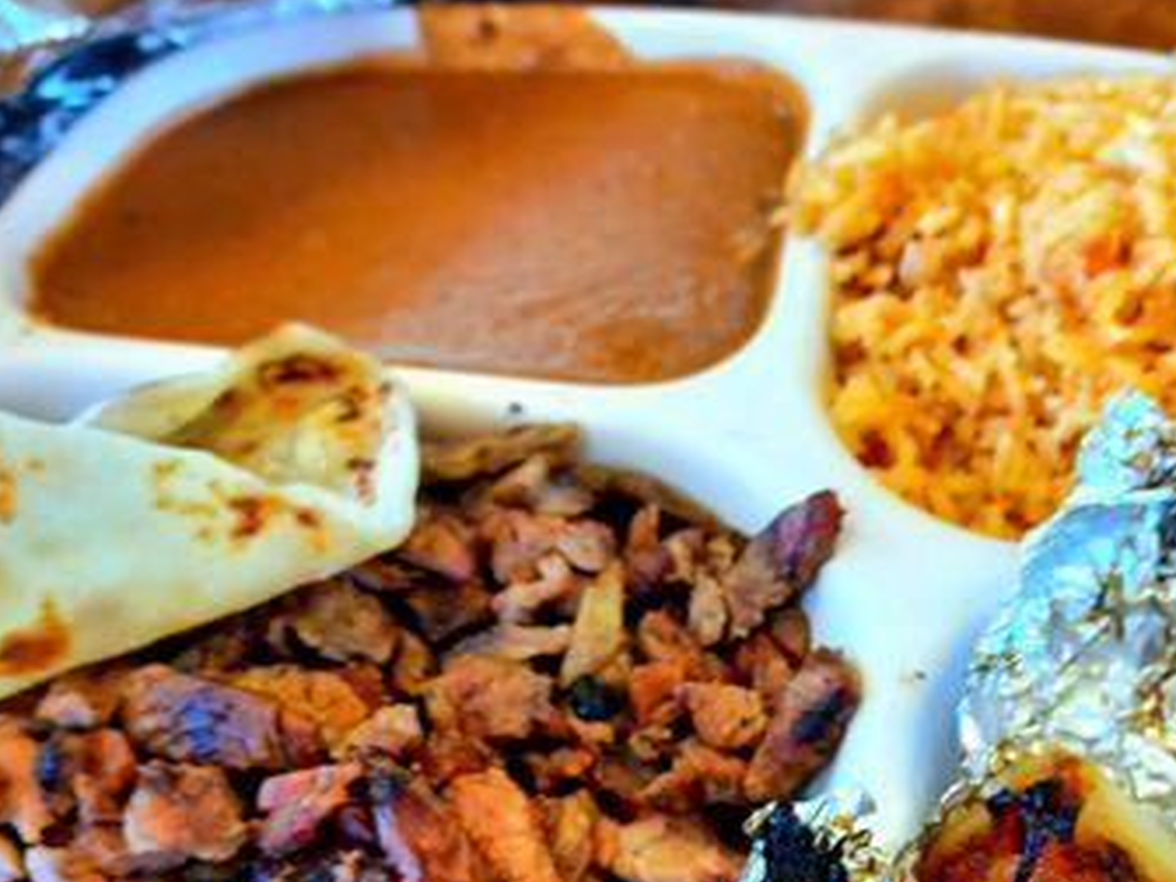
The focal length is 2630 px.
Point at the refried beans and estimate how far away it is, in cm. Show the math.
Position in the image: (446, 222)
Endpoints: (40, 250), (775, 201)
Apparent size = sqrt((775 - 40)**2 + (250 - 201)**2) = 737 px
Real size ~ 12.4 cm
Depth = focal length * real size / apparent size = 2630 * 12.4 / 737 = 44.2 cm
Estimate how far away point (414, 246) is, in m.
0.439
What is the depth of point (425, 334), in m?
0.422
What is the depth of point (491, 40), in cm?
47.1
